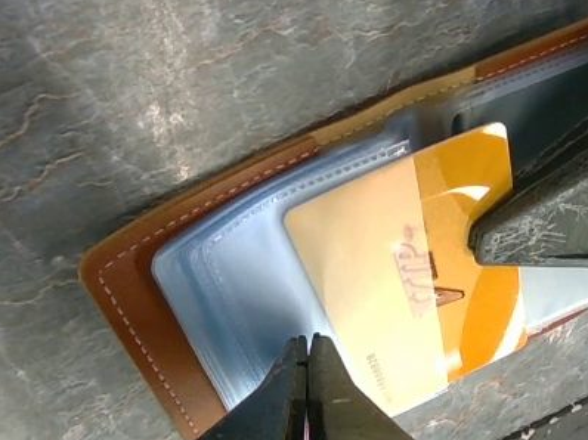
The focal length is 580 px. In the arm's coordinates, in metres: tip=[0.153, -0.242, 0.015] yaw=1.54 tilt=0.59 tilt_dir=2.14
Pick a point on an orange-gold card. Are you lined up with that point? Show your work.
Orange-gold card: pixel (418, 315)
Going straight down, the gripper lands at: (288, 332)
Gap right in the image ≈ 0.032 m
Gap up in the image ≈ 0.003 m
Image right, in the arm's axes = (cos(yaw), sin(yaw)) = (cos(1.54), sin(1.54)) = (0.031, 1.000)
Image up, in the arm's axes = (-sin(yaw), cos(yaw)) = (-1.000, 0.031)
Move = gap right × image right + gap up × image up = 0.032 × (0.031, 1.000) + 0.003 × (-1.000, 0.031) = (-0.002, 0.032) m
New position = tip + move = (0.153, -0.242) + (-0.002, 0.032) = (0.151, -0.210) m
Length of the move = √((-0.002)² + 0.032²) = 0.032 m
Lined up (within 0.02 m)? 0.032 ≥ 0.02, so no
